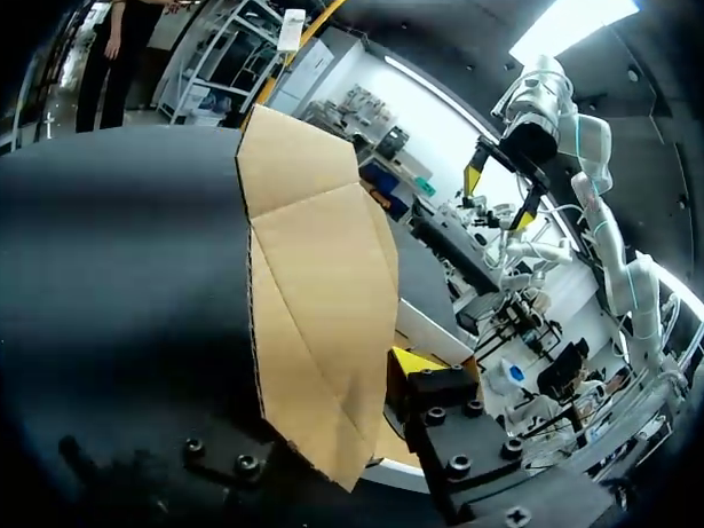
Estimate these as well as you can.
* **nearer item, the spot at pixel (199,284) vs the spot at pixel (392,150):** The spot at pixel (199,284).
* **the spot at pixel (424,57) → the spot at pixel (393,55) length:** 0.60 m.
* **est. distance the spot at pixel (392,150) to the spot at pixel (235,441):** 4.61 m.
